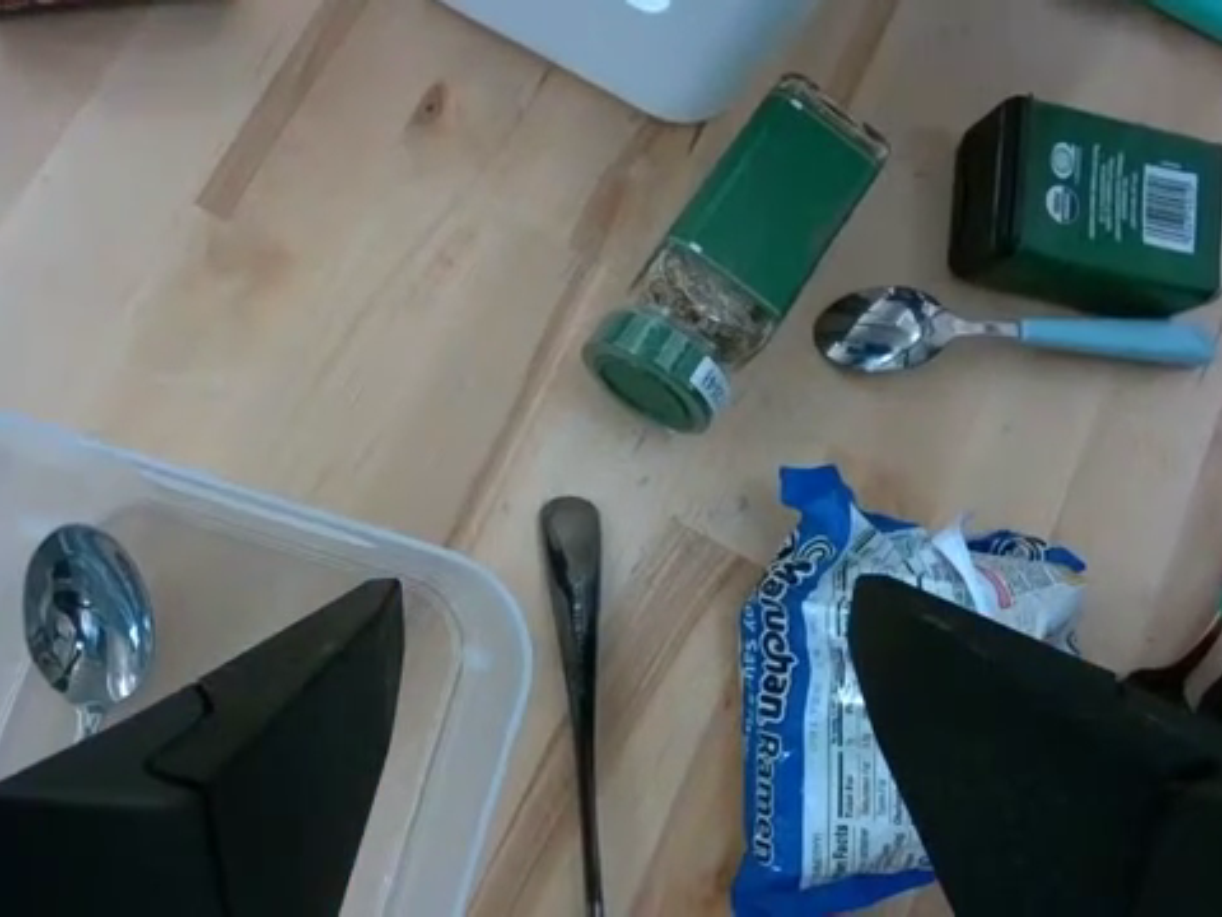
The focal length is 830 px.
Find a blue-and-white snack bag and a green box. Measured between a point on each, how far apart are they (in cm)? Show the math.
Blue-and-white snack bag: pixel (818, 727), depth ≈ 22.9 cm
Green box: pixel (1083, 189), depth ≈ 27.3 cm
Offset in the image plane ≈ 19.5 cm
Depth offset = 27.3 - 22.9 = 4.4 cm
Distance = √(offset in the image plane² + depth offset²) = √(19.5² + 4.4²) = 20.0 cm
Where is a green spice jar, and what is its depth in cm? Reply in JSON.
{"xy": [714, 266], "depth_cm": 23.4}
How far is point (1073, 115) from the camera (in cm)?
27.6
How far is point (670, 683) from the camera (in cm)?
26.1
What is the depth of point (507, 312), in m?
0.268
